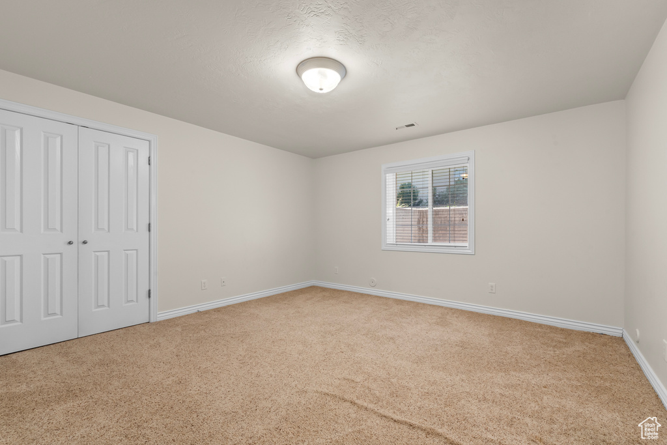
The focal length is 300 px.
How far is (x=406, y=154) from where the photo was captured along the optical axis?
4.73 m

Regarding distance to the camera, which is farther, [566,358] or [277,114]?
[277,114]

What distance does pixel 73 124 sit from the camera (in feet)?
10.0

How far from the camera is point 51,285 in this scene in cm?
293

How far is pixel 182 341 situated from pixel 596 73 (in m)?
4.52

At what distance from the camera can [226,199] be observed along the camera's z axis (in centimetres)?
442

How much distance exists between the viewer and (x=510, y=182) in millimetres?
3820

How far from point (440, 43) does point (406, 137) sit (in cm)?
236

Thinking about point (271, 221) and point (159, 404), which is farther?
point (271, 221)

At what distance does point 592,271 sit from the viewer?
3318 mm

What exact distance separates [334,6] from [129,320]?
146 inches

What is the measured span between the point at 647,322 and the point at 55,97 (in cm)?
548

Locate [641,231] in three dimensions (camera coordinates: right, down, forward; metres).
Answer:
(2.56, 0.08, 2.53)

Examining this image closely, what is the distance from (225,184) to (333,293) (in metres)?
2.46

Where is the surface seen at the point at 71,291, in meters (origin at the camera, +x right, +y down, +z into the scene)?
(-2.62, 0.69, 3.04)

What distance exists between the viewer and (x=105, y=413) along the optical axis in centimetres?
183

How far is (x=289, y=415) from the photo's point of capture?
182 centimetres

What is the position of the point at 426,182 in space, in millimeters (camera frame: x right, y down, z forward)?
(1402, -600, 4598)

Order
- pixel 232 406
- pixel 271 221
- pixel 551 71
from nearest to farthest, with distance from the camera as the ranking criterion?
pixel 232 406, pixel 551 71, pixel 271 221

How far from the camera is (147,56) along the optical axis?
2.40 metres

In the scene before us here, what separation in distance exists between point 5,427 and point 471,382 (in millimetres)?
2873

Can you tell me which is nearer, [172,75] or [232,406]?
[232,406]

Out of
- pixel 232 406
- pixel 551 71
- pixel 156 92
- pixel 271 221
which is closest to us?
pixel 232 406
